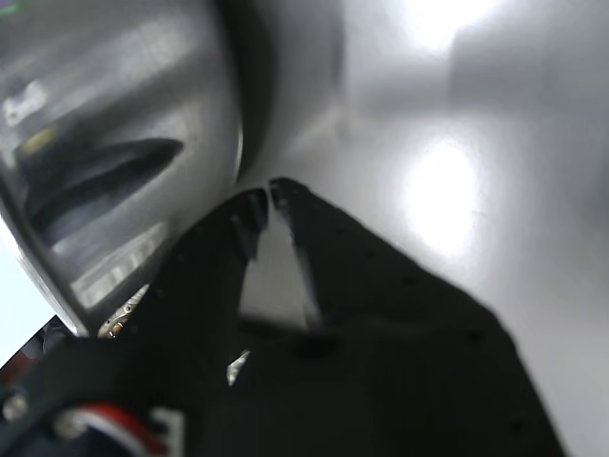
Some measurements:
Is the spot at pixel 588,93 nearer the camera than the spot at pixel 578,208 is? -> Yes
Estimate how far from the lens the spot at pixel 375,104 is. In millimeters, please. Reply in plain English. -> The estimated depth of the spot at pixel 375,104 from the camera is 120 mm.
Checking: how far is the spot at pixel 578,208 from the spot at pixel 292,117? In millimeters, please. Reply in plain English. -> distance from the spot at pixel 578,208 to the spot at pixel 292,117 is roughly 103 mm
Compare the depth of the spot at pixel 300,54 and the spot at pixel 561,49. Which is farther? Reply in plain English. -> For the spot at pixel 300,54 versus the spot at pixel 561,49, the deeper object is the spot at pixel 300,54.
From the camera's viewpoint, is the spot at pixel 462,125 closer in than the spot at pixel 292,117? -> Yes
